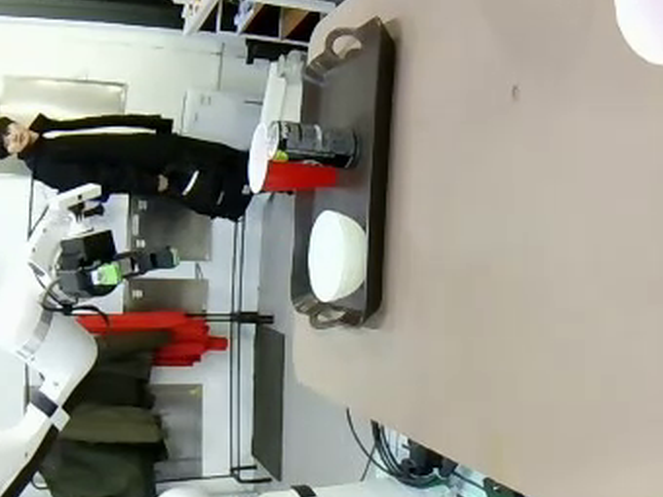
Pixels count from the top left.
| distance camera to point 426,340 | 2.4 feet |
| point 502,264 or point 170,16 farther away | Point 170,16 |
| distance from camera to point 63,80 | 13.1 feet |
